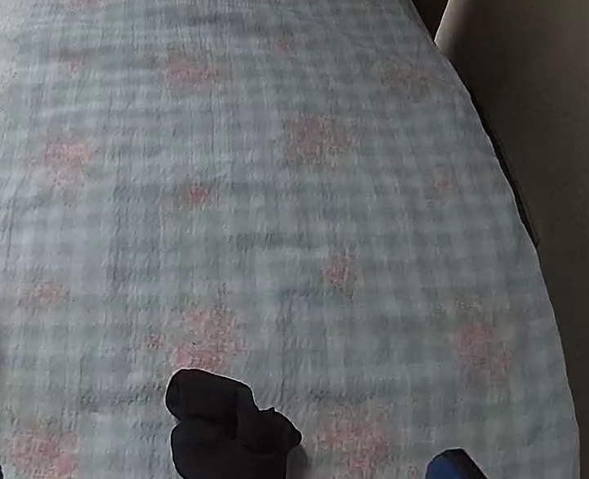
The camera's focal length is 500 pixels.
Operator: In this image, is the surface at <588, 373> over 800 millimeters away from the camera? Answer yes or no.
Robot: no
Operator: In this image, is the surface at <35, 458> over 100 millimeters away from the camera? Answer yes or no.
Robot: yes
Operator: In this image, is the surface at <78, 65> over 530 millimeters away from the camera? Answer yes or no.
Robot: no
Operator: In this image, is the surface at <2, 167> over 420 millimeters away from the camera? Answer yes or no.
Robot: no
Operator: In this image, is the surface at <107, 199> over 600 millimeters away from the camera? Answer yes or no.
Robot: no
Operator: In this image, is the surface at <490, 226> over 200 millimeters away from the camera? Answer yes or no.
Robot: yes
